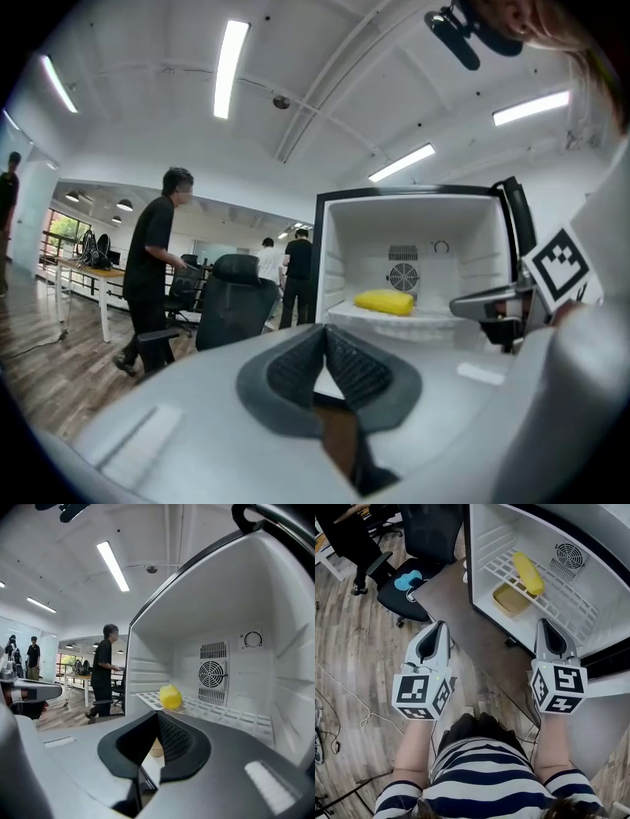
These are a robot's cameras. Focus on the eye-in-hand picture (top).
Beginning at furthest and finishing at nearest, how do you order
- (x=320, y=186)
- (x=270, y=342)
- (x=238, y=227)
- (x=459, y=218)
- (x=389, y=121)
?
(x=238, y=227), (x=320, y=186), (x=389, y=121), (x=459, y=218), (x=270, y=342)

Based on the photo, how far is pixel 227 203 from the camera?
2.47 m

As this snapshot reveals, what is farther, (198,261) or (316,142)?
(316,142)

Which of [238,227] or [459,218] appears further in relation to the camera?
[238,227]

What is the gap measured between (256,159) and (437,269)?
338.9cm

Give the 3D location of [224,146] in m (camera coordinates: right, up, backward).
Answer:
(-1.779, 2.044, -2.320)

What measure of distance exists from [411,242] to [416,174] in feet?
10.47

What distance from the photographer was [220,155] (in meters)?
2.32

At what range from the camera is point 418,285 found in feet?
1.27

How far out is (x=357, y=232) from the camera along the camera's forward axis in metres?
0.47

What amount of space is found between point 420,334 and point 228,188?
313.7cm

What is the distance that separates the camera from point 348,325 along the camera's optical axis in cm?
30.2

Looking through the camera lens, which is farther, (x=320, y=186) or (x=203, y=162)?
(x=320, y=186)

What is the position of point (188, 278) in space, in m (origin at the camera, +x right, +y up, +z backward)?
(-1.867, -0.404, -1.864)

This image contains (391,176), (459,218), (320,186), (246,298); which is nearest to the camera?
(459,218)

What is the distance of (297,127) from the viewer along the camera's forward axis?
83.37 inches

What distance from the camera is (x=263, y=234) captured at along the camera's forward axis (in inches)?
188.27

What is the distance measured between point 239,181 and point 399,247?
9.893 feet

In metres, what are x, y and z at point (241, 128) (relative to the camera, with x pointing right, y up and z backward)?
(-1.390, 2.291, -2.171)

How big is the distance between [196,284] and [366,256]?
245.8 centimetres

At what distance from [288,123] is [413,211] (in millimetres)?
2864

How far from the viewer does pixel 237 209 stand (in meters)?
2.66

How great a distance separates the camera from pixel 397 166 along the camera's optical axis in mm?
2040
